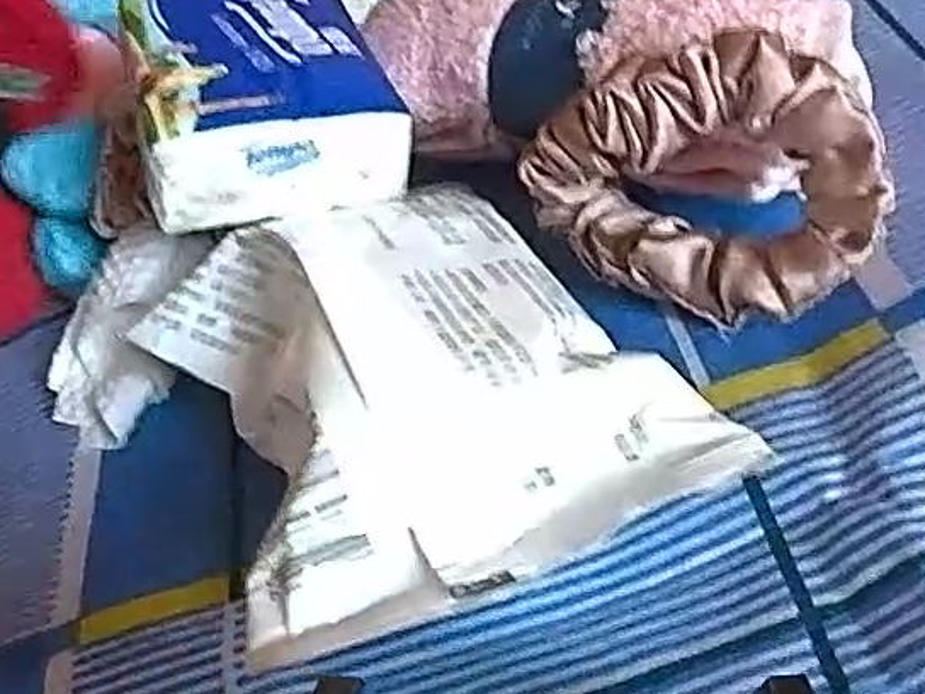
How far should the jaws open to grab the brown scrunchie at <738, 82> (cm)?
5.5 centimetres.
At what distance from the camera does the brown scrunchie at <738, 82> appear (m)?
0.175 metres.
